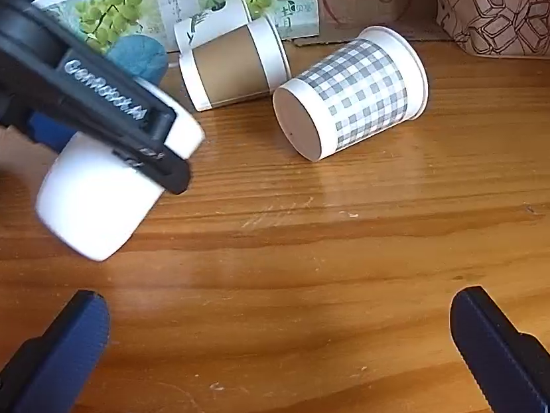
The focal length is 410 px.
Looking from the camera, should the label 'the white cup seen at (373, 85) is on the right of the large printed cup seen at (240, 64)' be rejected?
no
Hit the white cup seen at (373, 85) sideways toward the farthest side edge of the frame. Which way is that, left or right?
left
